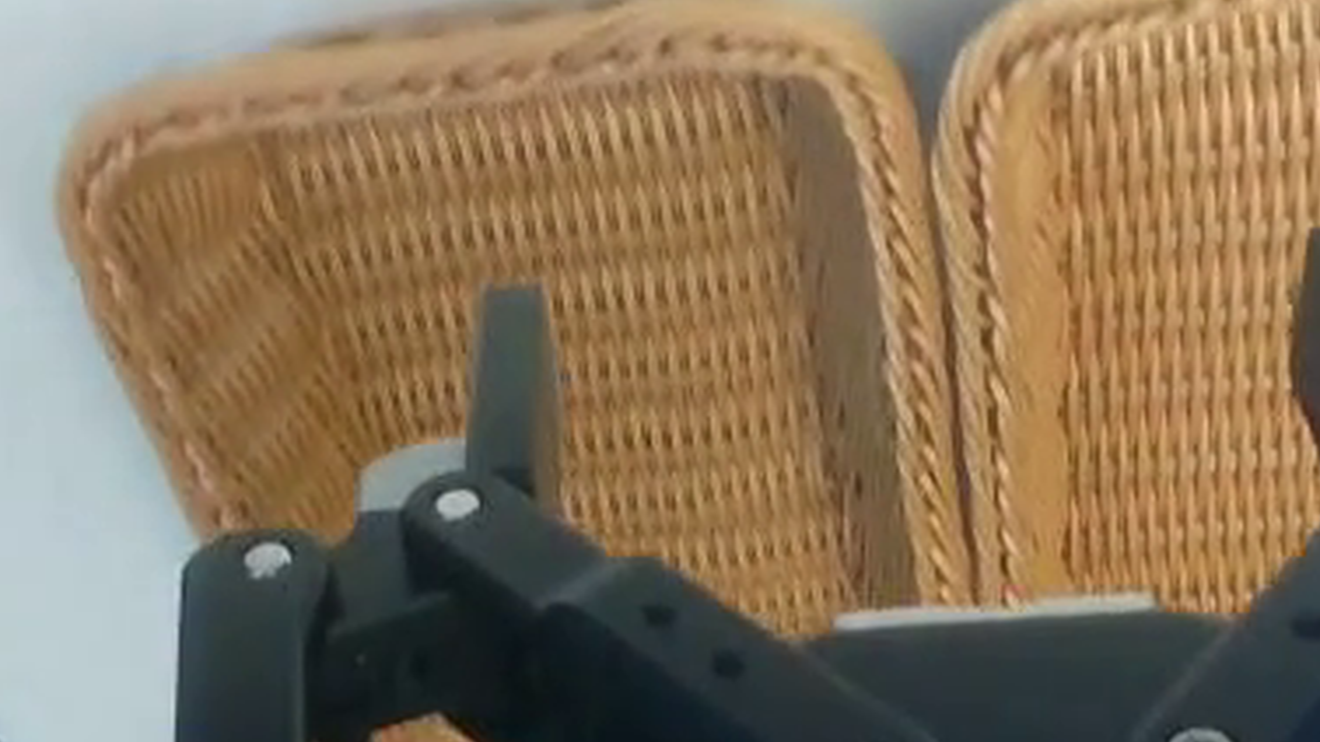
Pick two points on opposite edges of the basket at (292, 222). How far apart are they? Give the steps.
Actual size ≈ 19.7 cm
Opposite edges: (132, 394), (937, 279)
Size in the image = √((937 − 132)² + (394 − 279)²) = 813 px
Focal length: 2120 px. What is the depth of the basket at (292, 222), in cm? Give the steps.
Depth = focal length × actual size / size in the image = 2120 × 19.7 / 813 = 51.4 cm
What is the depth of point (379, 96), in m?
0.46
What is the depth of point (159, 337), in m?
0.52
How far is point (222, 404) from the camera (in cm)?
54.5
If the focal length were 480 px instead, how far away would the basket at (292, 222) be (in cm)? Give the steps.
Depth = focal length × actual size / size in the image = 480 × 19.7 / 813 = 11.6 cm
